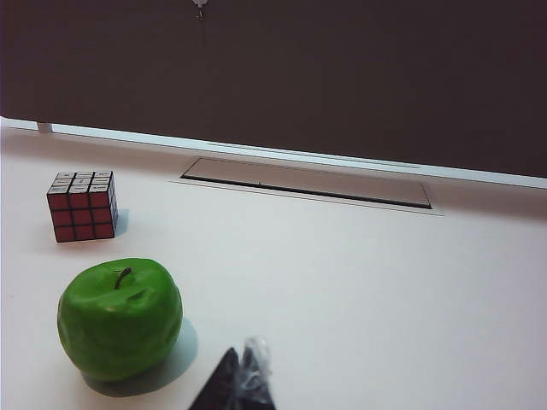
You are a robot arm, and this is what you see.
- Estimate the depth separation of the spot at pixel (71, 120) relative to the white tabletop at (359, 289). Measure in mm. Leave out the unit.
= 332
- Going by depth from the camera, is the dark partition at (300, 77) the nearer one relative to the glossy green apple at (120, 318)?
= No.
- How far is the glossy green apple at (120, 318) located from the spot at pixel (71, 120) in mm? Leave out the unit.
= 591
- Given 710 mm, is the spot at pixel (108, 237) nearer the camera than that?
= Yes.
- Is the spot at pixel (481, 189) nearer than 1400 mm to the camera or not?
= Yes.
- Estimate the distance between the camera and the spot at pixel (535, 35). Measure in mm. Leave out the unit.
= 535
